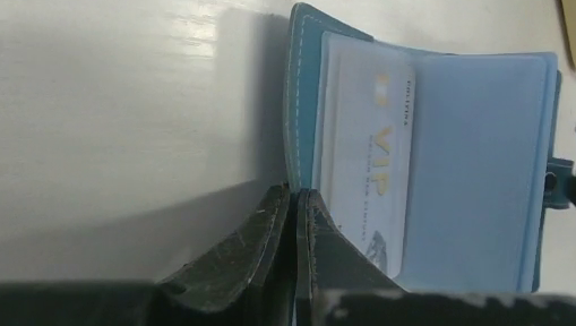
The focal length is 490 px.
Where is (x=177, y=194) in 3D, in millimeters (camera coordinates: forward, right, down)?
(142, -31, 9)

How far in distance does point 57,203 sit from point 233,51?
0.211ft

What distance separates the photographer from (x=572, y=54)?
36.5 centimetres

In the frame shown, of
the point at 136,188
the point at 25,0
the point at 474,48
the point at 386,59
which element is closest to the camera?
the point at 25,0

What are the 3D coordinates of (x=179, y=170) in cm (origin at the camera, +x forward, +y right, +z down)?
(14.1, -3.0, 0.2)

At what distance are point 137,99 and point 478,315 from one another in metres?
0.113

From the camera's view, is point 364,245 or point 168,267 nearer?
point 168,267

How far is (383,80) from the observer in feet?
0.541

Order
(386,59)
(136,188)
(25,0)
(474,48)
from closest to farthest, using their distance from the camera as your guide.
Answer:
(25,0)
(136,188)
(386,59)
(474,48)

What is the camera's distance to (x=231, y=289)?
76mm

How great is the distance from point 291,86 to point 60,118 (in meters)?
0.061

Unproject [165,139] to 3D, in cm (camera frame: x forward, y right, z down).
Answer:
(13.7, -3.3, -0.6)

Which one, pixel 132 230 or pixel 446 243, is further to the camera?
pixel 446 243

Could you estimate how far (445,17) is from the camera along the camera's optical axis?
22.9cm

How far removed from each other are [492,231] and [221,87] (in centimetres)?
10.3

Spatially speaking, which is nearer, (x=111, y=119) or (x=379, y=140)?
(x=111, y=119)

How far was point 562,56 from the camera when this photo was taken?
350 millimetres

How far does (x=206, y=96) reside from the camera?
0.144m

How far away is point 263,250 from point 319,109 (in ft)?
0.210

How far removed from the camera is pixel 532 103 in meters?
0.161

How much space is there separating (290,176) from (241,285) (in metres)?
0.070

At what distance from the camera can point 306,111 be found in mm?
145

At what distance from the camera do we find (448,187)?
0.172 metres
